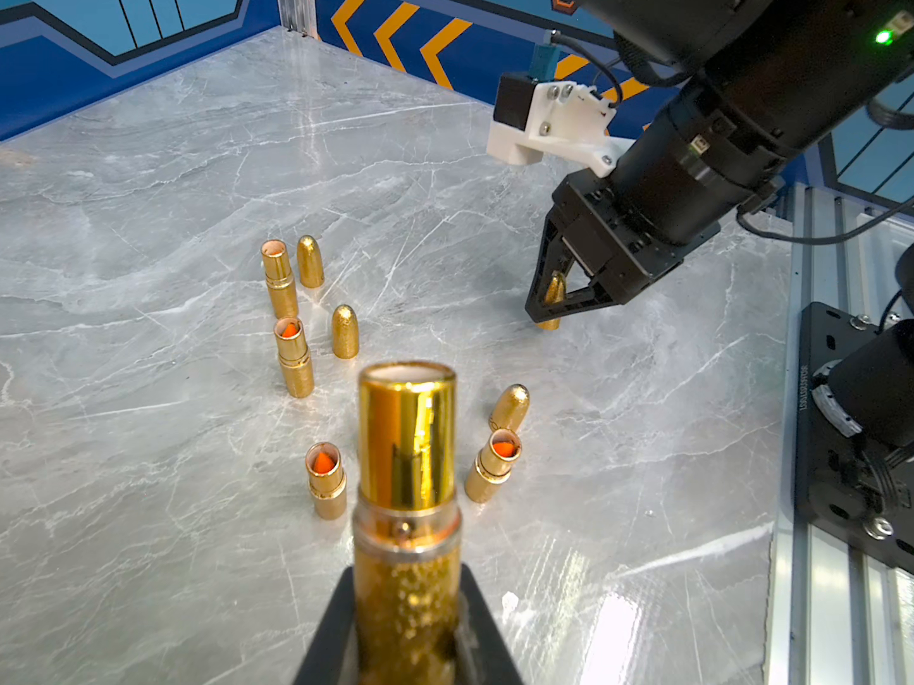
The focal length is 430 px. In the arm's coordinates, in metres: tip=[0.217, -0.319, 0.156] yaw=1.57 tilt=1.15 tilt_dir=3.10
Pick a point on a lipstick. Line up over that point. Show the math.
Lipstick: pixel (405, 472)
Going straight down, the gripper lands at: (408, 585)
Offset right in the picture ≈ -0.004 m
Offset up in the picture ≈ 0.006 m
Picture right, in the arm's axes = (cos(yaw), sin(yaw)) = (cos(1.57), sin(1.57)) = (0.001, 1.000)
Picture up, in the arm's axes = (-sin(yaw), cos(yaw)) = (-1.000, 0.001)
Move = offset right · picture right + offset up · picture up = -0.004 · (0.001, 1.000) + 0.006 · (-1.000, 0.001) = (-0.006, -0.004) m
New position = tip + move = (0.217, -0.319) + (-0.006, -0.004) = (0.211, -0.323) m
Length of the move = √((-0.006)² + (-0.004)²) = 0.007 m
Already lined up (within 0.02 m)? 0.007 < 0.02, so yes
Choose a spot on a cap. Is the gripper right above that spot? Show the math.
Cap: pixel (555, 290)
Going straight down, the gripper lands at: (408, 585)
Offset right in the picture ≈ 0.109 m
Offset up in the picture ≈ 0.190 m
Picture right, in the arm's axes = (cos(yaw), sin(yaw)) = (cos(1.57), sin(1.57)) = (0.001, 1.000)
Picture up, in the arm's axes = (-sin(yaw), cos(yaw)) = (-1.000, 0.001)
Move = offset right · picture right + offset up · picture up = 0.109 · (0.001, 1.000) + 0.190 · (-1.000, 0.001) = (-0.190, 0.109) m
New position = tip + move = (0.217, -0.319) + (-0.190, 0.109) = (0.027, -0.210) m
Length of the move = √((-0.190)² + 0.109²) = 0.219 m
Lined up (within 0.02 m)? 0.219 ≥ 0.02, so no
